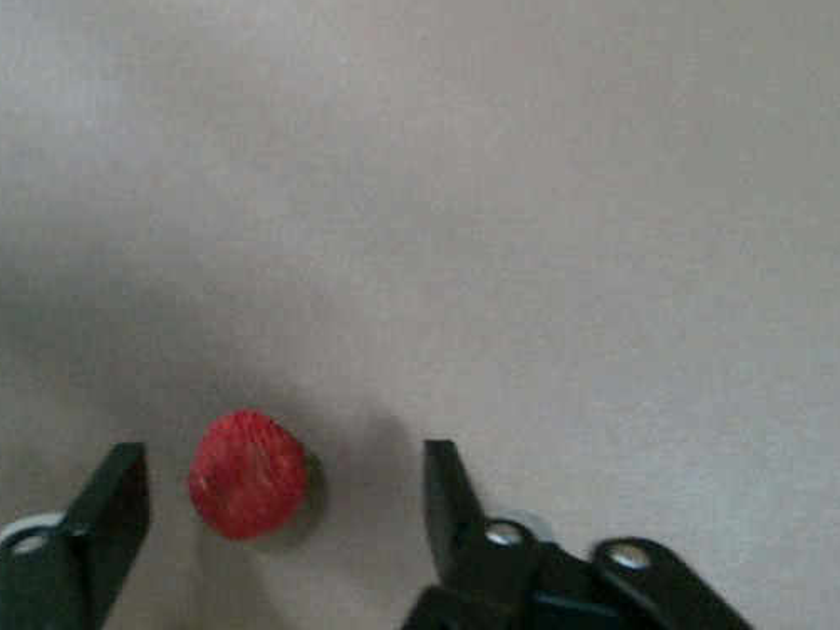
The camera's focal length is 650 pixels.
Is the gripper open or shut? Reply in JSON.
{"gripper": "open"}
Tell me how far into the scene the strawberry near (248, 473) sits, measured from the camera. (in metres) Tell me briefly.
0.166 m from the camera.
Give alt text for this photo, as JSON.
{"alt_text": "A small red strawberry-like object on a plain grey surface between two black gripper fingers"}
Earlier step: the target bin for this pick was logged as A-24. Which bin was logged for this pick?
Bin A-24
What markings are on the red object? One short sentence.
It has paler, uneven streaks and flecks over its red surface.
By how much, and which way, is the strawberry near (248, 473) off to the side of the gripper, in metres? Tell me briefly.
Roughly 0.009 m left for the strawberry near (248, 473).
